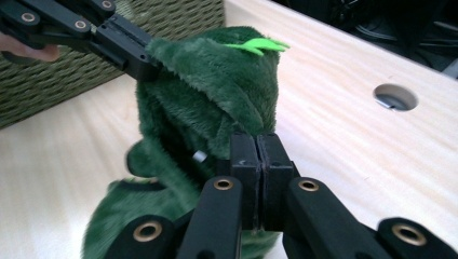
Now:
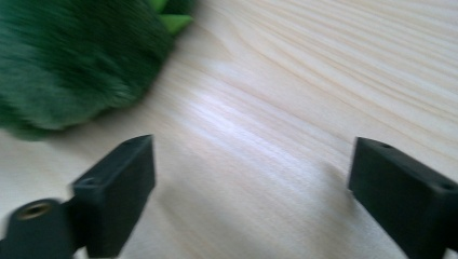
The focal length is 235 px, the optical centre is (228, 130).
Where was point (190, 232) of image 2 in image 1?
out of view
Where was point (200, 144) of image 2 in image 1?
out of view
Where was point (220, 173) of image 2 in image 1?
out of view
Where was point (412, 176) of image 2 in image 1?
on the gripper
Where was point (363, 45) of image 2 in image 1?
out of view
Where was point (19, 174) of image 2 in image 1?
out of view
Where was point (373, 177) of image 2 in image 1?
on the gripper
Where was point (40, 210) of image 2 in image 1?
on the gripper
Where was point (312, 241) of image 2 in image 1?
out of view
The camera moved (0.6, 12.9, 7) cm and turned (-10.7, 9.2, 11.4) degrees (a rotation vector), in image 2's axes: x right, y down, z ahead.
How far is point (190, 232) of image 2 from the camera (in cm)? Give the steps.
In image 1: out of view, so can't triangulate
Depth ≈ 9.7 cm
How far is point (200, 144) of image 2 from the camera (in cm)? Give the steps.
In image 1: out of view, so can't triangulate
Depth ≈ 11.4 cm
